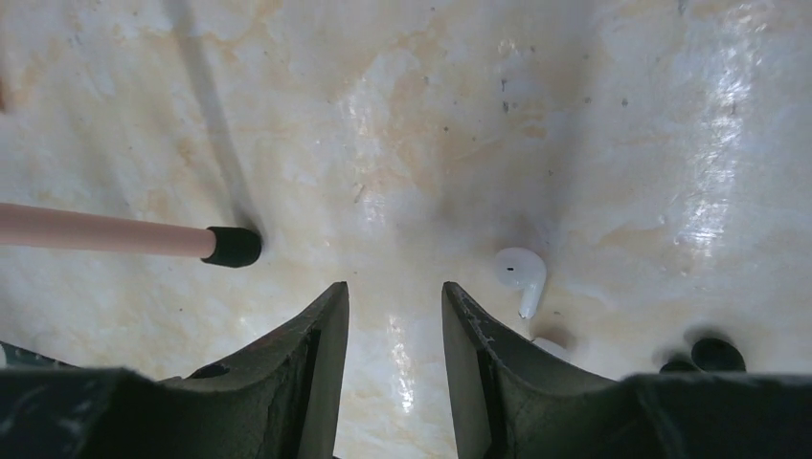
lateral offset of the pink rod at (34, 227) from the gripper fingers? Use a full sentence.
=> Taken left-right from the claw, the pink rod is located 11.7 cm left.
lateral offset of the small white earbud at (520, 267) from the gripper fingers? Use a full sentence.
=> Taken left-right from the claw, the small white earbud at (520, 267) is located 4.8 cm right.
